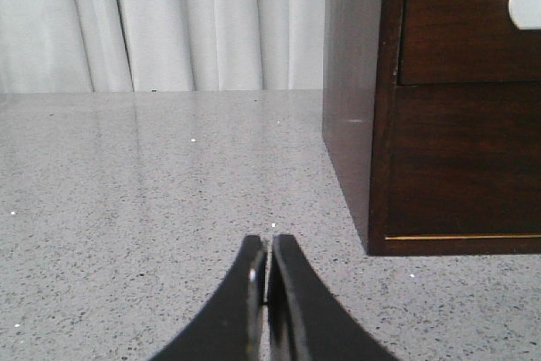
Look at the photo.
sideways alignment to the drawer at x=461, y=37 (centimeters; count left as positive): -11.1
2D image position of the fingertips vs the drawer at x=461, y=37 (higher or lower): lower
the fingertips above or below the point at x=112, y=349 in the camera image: above
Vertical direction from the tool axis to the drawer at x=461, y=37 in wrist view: up
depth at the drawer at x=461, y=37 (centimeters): 24.9
